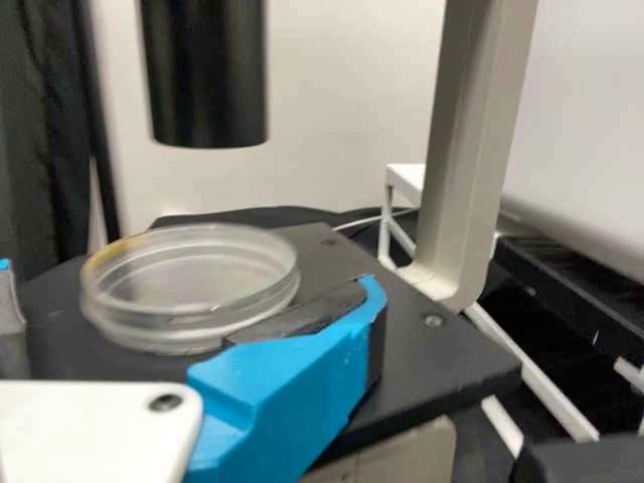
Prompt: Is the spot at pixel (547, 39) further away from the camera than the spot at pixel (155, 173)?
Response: No

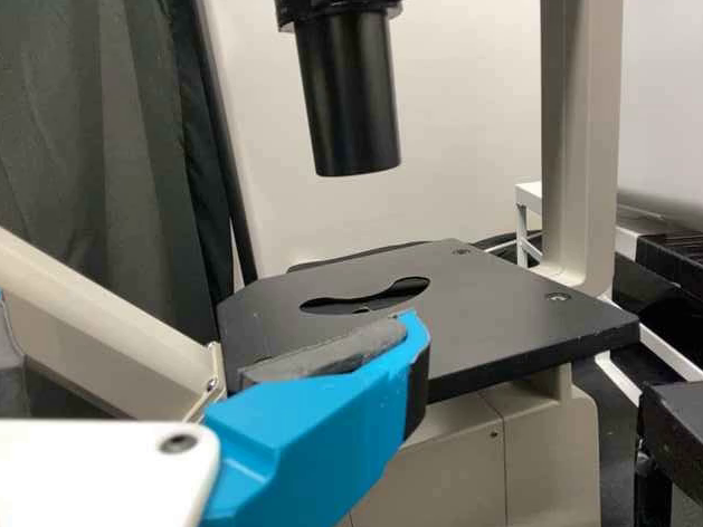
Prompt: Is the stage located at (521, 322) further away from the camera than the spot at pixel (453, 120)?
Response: No

